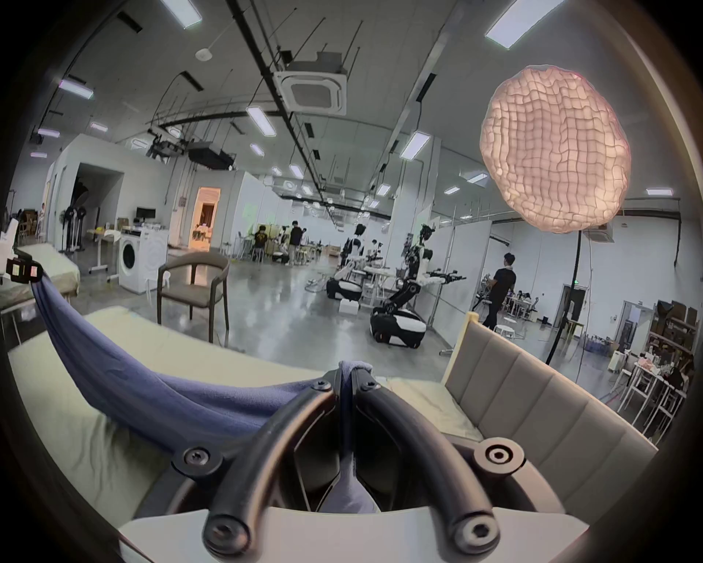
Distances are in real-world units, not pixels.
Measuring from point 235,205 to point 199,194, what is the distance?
6.465 feet

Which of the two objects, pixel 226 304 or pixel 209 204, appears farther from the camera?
pixel 209 204

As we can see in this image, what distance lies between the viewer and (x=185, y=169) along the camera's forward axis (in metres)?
5.186

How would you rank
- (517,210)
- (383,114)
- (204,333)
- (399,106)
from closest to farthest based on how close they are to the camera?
(517,210) < (204,333) < (399,106) < (383,114)

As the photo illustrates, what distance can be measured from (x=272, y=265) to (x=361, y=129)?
5.324m

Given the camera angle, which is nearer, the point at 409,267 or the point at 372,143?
the point at 409,267

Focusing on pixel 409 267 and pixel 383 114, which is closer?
pixel 409 267

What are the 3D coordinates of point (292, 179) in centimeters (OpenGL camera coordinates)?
(-241.8, 414.8, -752.6)

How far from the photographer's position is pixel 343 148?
22.394ft

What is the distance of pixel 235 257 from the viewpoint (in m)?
6.454

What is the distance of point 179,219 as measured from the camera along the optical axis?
5.734 m

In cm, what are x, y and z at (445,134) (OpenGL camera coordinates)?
(274.3, 432.2, -471.9)

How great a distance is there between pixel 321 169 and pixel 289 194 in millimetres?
1816

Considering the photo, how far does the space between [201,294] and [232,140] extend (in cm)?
817.6

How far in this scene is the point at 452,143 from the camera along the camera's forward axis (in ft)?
16.641

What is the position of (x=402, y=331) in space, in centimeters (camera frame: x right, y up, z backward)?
(59.5, -59.0, -237.9)

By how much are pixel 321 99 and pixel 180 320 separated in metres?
3.547

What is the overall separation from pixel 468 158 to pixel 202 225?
32.694ft

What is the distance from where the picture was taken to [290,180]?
7.534 meters

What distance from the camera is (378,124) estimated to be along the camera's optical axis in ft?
16.973

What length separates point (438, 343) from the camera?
2756mm

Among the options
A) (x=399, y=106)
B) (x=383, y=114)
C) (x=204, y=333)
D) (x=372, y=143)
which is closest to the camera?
(x=204, y=333)

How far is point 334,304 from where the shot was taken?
12.319 feet
